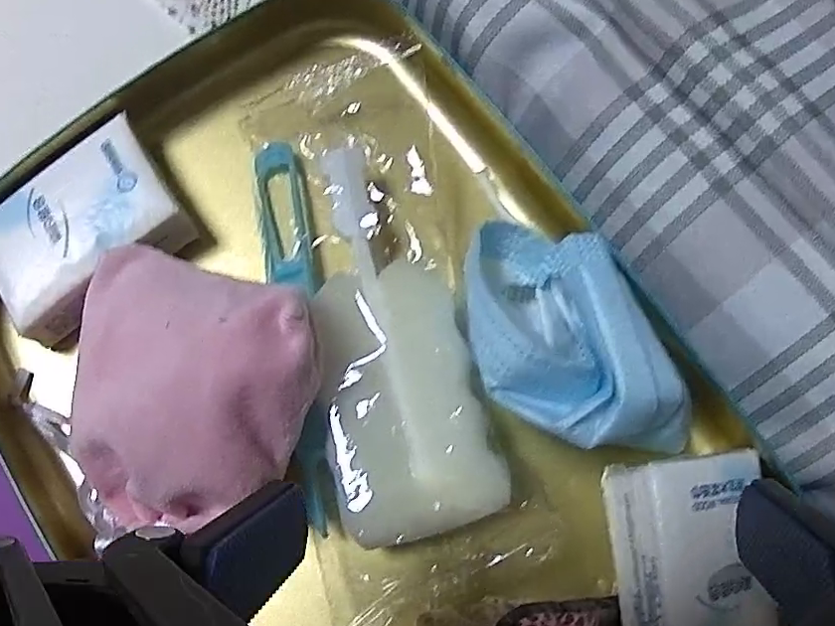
(1) Is the light blue soft pouch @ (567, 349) more than 7.9cm wide from edge to edge? (yes/no)
Solution: No
(2) On the screen, to get to the light blue soft pouch, which vertical direction does the white tissue pack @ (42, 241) need to take?
Solution: down
(3) To get the white tissue pack over to the light blue soft pouch, would it have to go right or left in the image?
Solution: right
